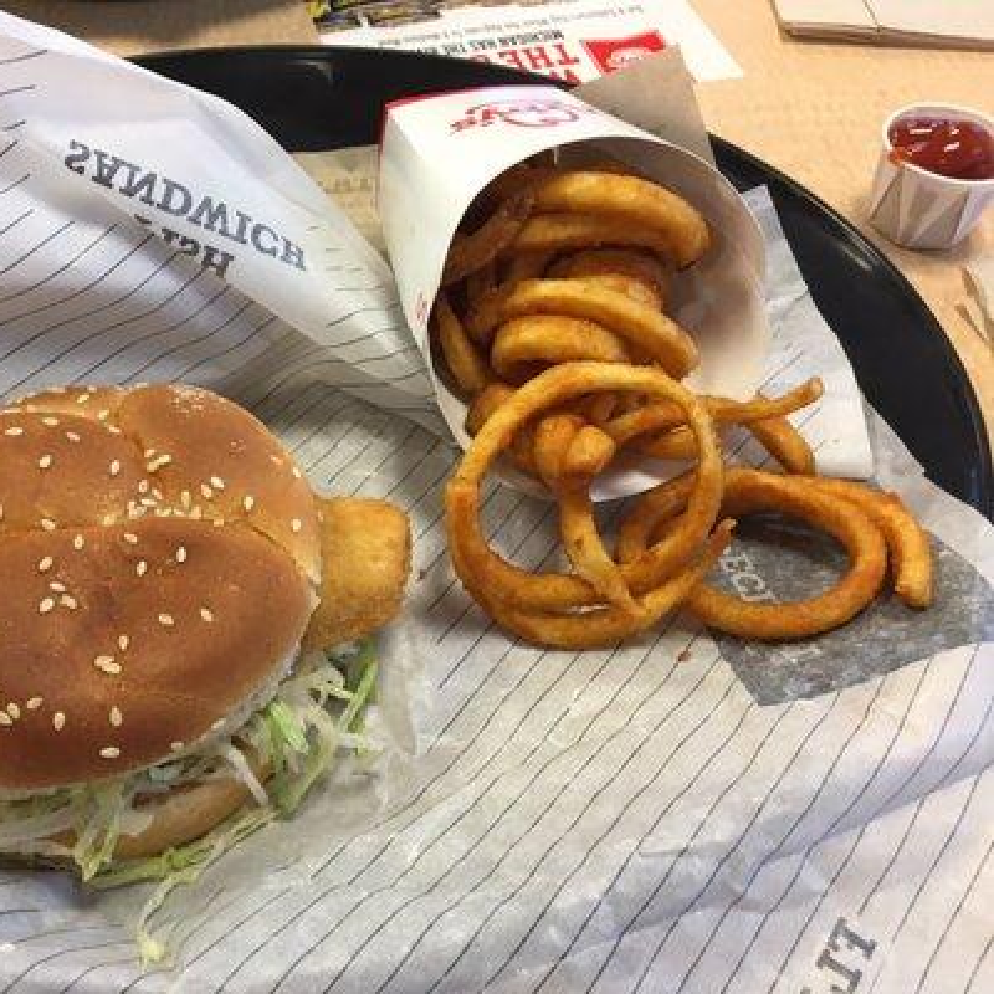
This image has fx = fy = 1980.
* **the sesame seed bun at [65, 585] ↔ point [378, 597] distance (cm):** 7.3
* **estimated depth of the black plastic tray (cm):** 52.7
* **camera depth of the sesame seed bun (cm):** 41.1
* **distance camera to point [622, 627] (cm):** 44.6
* **estimated depth of point [378, 597] (cm):** 44.2
* **depth at point [751, 495] (cm):** 46.4
* **depth at point [806, 706] (cm):** 42.6
